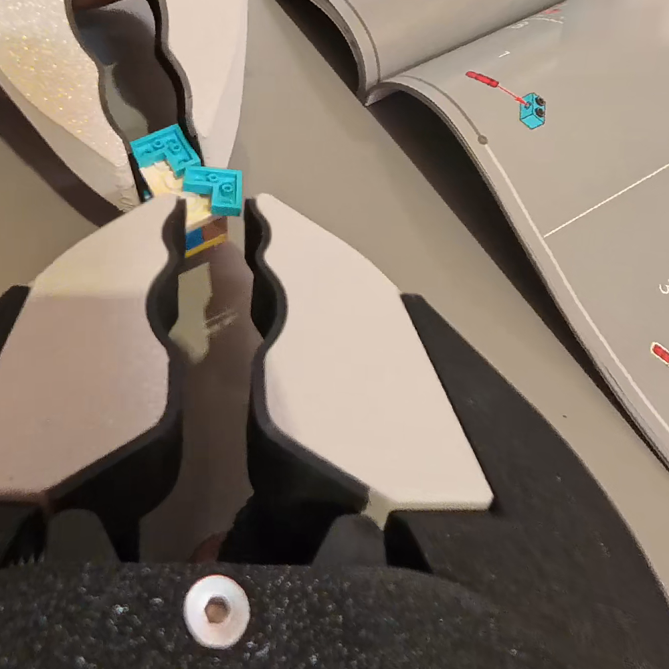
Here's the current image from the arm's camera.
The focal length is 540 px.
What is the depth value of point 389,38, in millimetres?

The depth is 203 mm.

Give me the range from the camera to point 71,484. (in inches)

About 2.5 in from the camera.

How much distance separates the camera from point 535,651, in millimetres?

Its depth is about 59 mm.

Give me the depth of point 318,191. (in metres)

It's about 0.199 m away.

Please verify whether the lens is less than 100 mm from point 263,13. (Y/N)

N.

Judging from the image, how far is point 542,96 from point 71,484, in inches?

Roughly 7.7 in in a straight line.

